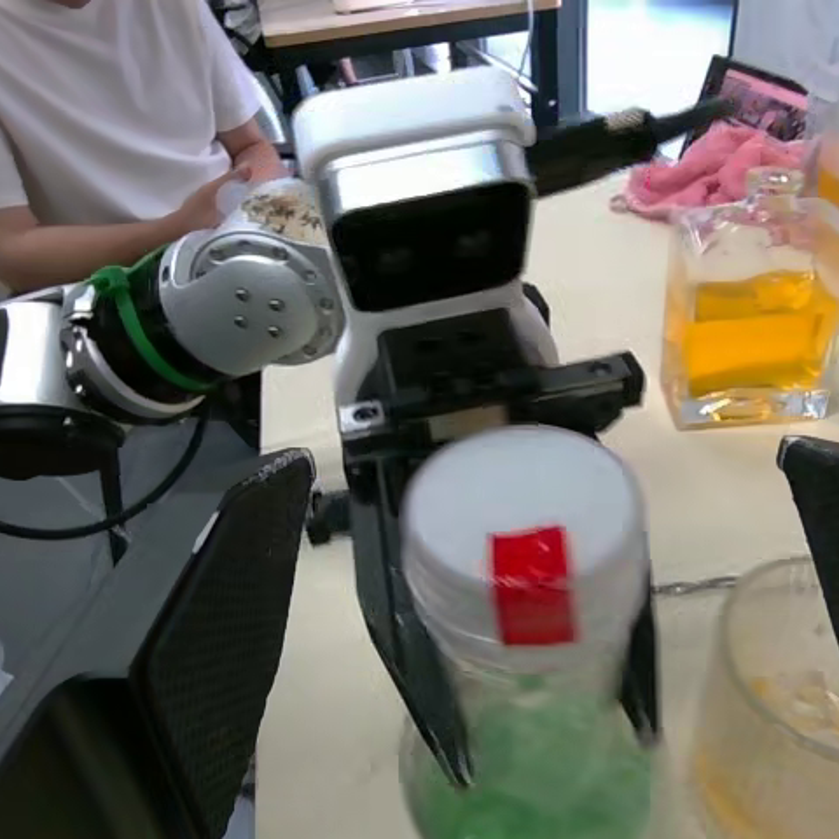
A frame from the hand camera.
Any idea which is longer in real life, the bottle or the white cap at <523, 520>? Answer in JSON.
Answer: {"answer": "bottle"}
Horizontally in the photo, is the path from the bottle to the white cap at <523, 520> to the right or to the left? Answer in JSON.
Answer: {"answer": "left"}
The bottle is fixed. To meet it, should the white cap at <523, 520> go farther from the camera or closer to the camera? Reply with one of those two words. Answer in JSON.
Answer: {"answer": "farther"}
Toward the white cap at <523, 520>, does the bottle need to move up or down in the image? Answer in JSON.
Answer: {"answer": "down"}
